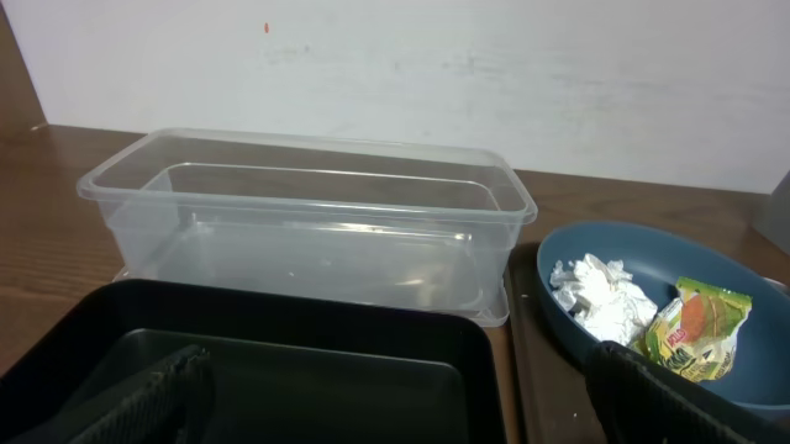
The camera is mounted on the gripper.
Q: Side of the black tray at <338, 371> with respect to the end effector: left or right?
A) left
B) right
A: A) left
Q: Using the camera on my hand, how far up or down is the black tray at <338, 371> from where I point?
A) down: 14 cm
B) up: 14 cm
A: A) down: 14 cm
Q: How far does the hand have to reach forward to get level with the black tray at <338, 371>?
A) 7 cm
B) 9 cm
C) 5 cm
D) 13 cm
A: D) 13 cm
